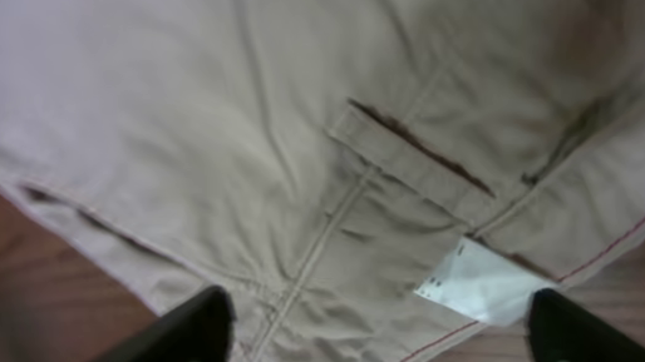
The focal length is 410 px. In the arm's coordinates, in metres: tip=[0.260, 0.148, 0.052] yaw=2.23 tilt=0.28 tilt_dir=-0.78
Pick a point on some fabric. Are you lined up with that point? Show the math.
Fabric: at (286, 107)
Going straight down, the gripper lands at: (426, 184)
Gap right in the image ≈ -0.054 m
Gap up in the image ≈ 0.024 m
Image right, in the arm's axes = (cos(yaw), sin(yaw)) = (cos(2.23), sin(2.23)) = (-0.612, 0.790)
Image up, in the arm's axes = (-sin(yaw), cos(yaw)) = (-0.790, -0.612)
Move = gap right × image right + gap up × image up = -0.054 × (-0.612, 0.790) + 0.024 × (-0.790, -0.612) = (0.014, -0.057) m
Target = tip + move = (0.260, 0.148) + (0.014, -0.057) = (0.274, 0.091) m
Length of the move = √(0.014² + (-0.057)²) = 0.059 m
Lined up (within 0.02 m)? 0.059 ≥ 0.02, so no
